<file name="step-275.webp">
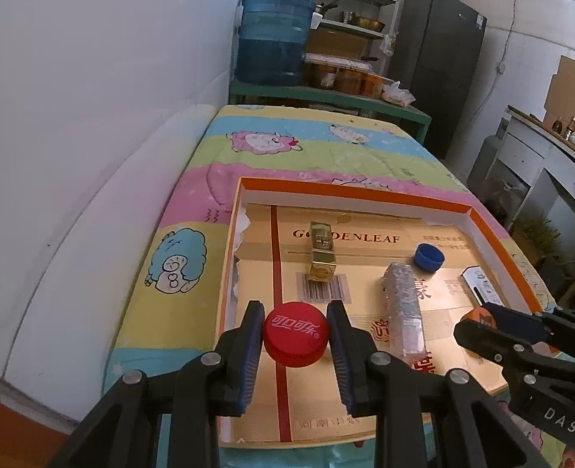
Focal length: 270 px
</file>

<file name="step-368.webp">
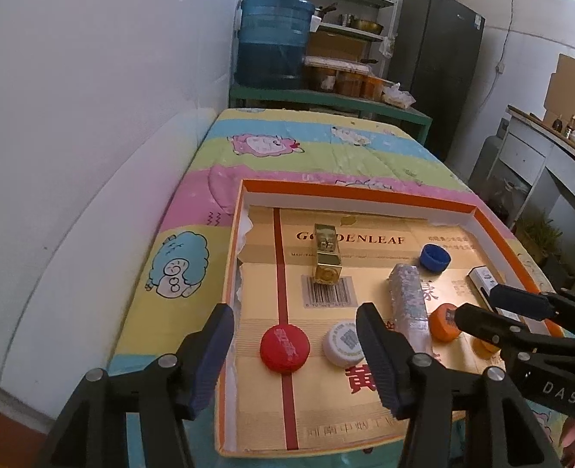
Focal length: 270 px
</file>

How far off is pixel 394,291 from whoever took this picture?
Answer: Roughly 18.6 cm.
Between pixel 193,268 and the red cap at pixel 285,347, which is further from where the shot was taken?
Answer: Pixel 193,268.
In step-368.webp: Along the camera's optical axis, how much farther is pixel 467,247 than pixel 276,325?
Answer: Roughly 10.6 cm.
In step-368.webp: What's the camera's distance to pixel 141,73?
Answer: Roughly 16.8 cm.
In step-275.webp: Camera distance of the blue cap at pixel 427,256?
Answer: Roughly 22.6 cm.
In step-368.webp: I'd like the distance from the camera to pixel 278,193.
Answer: Roughly 26.2 cm.
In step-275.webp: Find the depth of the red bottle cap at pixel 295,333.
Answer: Roughly 10.0 cm.
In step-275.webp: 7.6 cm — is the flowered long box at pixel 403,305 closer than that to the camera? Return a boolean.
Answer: False
